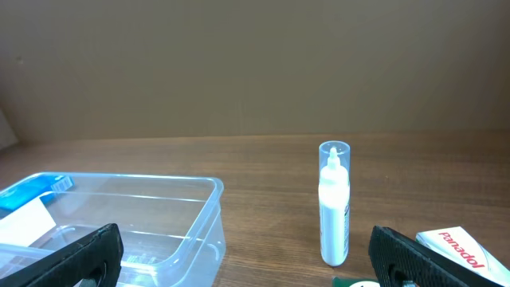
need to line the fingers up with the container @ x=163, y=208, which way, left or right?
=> Left.
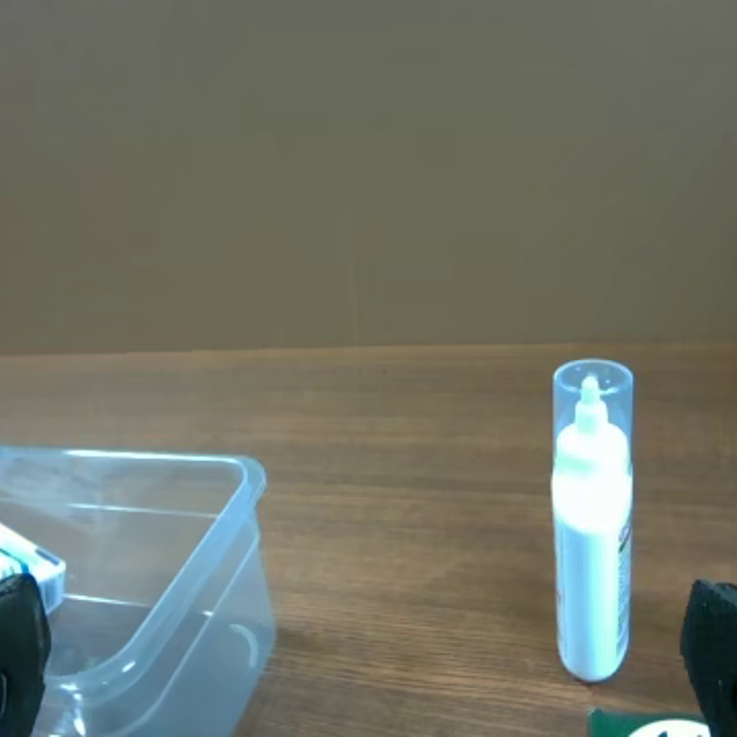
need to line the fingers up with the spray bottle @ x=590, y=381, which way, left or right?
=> Right.
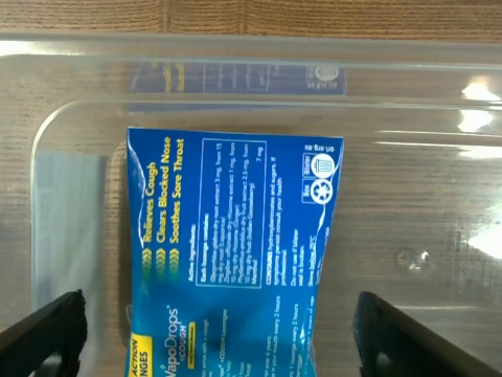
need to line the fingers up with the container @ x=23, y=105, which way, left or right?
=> Left.
